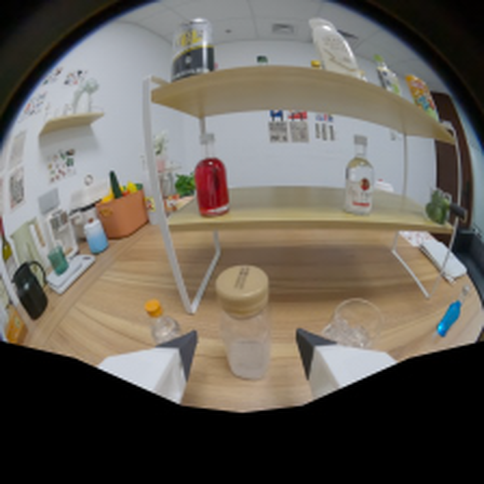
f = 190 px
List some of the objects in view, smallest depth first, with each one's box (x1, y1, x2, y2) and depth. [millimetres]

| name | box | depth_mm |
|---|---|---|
| clear jar with tan lid | [216, 266, 270, 380] | 125 |
| clear liquor bottle | [346, 134, 374, 216] | 175 |
| small bottle with orange cap | [145, 300, 182, 344] | 184 |
| clear glass bowl | [322, 298, 385, 350] | 186 |
| red liquid bottle | [194, 134, 229, 216] | 200 |
| blue plastic bottle | [84, 218, 108, 255] | 486 |
| orange basket | [95, 190, 149, 240] | 571 |

